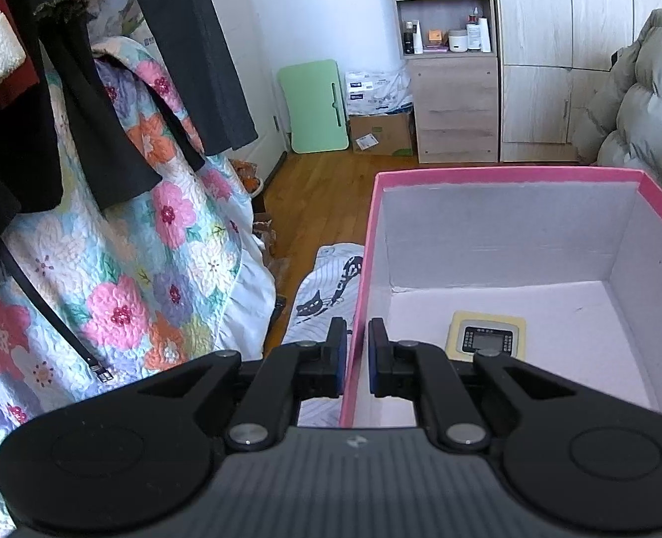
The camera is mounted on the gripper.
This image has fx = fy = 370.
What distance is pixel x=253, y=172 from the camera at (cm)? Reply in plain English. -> It's roughly 162.4 centimeters from the lens.
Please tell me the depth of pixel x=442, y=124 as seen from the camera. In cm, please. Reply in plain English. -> The depth is 178.2 centimeters.
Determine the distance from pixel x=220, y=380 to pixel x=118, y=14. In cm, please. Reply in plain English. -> Best guess: 95.5 centimeters.
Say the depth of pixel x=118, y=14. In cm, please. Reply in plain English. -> Pixel x=118, y=14 sits about 61.6 centimeters away.
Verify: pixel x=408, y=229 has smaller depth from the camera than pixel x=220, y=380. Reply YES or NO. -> NO
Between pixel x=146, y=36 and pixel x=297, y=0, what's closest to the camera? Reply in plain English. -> Pixel x=146, y=36 is closer.
